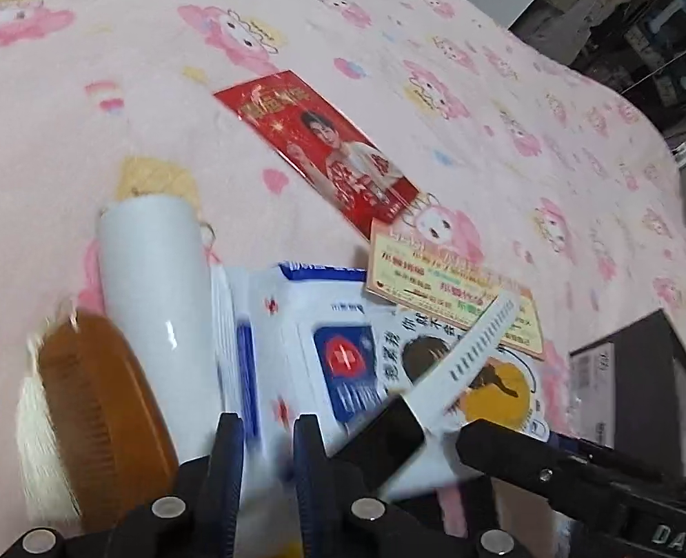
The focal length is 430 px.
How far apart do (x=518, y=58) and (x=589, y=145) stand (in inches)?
9.46

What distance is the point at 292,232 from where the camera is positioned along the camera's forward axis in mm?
218

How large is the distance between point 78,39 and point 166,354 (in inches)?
8.42

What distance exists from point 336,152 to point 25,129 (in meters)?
0.187

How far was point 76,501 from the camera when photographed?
105 millimetres

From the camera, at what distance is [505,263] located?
32.6 cm

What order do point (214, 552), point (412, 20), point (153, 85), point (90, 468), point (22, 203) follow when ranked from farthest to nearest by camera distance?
point (412, 20)
point (153, 85)
point (22, 203)
point (90, 468)
point (214, 552)

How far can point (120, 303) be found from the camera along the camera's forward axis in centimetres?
12.9

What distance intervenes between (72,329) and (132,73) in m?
0.165

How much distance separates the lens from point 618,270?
20.70 inches

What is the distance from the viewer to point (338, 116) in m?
0.297

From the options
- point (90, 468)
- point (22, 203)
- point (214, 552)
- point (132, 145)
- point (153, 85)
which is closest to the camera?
point (214, 552)

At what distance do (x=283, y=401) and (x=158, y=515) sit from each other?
72 mm

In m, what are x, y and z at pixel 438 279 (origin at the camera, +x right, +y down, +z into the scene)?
(0.048, -0.001, 0.207)

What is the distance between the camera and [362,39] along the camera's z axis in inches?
15.78

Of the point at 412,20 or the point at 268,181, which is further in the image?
the point at 412,20

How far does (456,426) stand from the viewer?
0.158m

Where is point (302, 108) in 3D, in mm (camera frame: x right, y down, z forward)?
(-24, -118, 277)

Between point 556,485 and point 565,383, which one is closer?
point 556,485

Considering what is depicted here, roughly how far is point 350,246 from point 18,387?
0.178m

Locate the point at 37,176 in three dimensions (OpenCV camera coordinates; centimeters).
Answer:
(-13.0, -4.9, 14.6)

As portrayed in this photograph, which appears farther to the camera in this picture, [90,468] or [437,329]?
[437,329]

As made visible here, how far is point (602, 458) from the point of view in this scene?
170 mm
